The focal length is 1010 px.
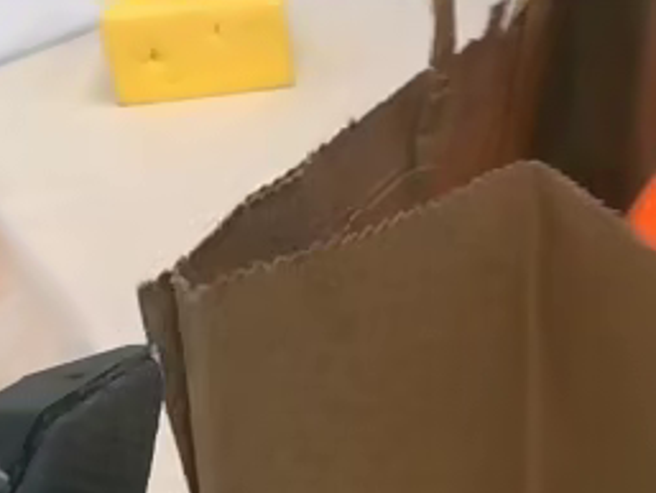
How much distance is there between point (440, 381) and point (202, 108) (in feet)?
1.484

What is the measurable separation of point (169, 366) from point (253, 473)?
0.70 inches

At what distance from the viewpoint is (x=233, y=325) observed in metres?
0.108

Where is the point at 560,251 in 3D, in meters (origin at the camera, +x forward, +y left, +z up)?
(0.126, -0.030, -0.001)

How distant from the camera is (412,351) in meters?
0.125

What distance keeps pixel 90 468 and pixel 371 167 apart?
0.073 meters

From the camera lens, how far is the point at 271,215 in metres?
0.128

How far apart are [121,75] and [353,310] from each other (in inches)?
18.70

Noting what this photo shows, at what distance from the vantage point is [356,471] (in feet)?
0.413

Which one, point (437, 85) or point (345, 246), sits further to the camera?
point (437, 85)

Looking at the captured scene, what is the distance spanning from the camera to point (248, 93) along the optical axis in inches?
22.65

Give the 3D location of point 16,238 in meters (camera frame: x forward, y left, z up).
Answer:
(0.452, 0.134, 0.003)

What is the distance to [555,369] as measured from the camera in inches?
5.28

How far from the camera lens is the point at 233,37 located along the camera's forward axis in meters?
0.561

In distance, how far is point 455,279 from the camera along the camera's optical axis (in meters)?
0.125

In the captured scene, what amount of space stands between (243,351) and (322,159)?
1.47 inches

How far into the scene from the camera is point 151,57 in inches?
22.22

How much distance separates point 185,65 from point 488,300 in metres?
0.460

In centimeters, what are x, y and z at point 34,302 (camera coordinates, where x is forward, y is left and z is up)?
(40.4, 11.3, -2.2)
